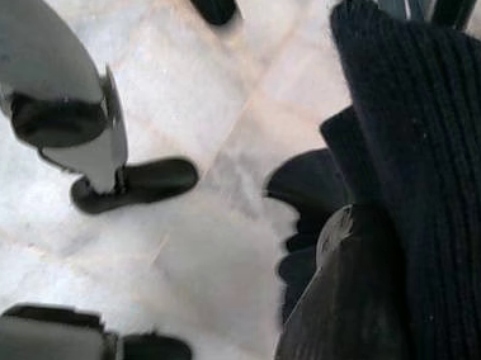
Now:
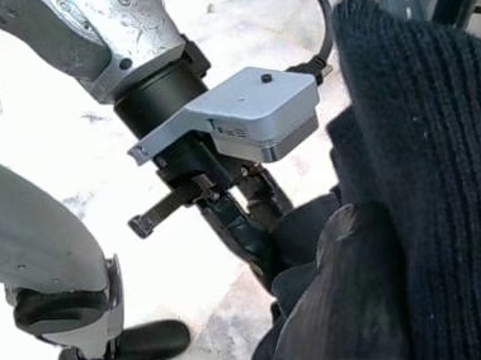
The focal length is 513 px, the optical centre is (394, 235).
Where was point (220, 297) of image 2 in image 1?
[225, 135]
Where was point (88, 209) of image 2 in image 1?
hidden
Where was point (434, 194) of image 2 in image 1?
on the gripper
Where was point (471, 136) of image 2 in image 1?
on the gripper
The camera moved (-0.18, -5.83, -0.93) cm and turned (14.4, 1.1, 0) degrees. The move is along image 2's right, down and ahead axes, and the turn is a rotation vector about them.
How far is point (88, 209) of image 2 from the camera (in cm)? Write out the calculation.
In image 1: hidden, so can't triangulate
Depth by eye ≈ 91.6 cm
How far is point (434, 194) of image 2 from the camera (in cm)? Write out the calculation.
In image 1: it moves with the camera, so can't triangulate
Depth by eye ≈ 6.1 cm
